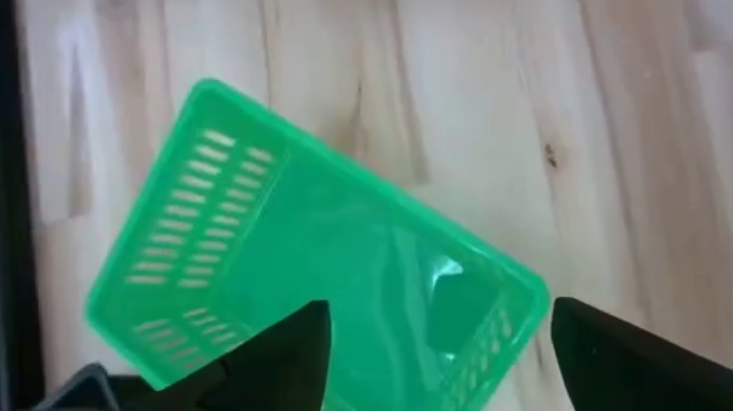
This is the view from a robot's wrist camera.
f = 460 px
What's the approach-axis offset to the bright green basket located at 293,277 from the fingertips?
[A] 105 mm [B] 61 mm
[A]
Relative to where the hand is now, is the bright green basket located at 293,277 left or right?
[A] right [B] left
[B]
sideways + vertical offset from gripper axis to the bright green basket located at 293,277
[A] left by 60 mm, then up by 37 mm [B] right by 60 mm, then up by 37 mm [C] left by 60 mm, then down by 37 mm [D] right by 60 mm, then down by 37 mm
[C]
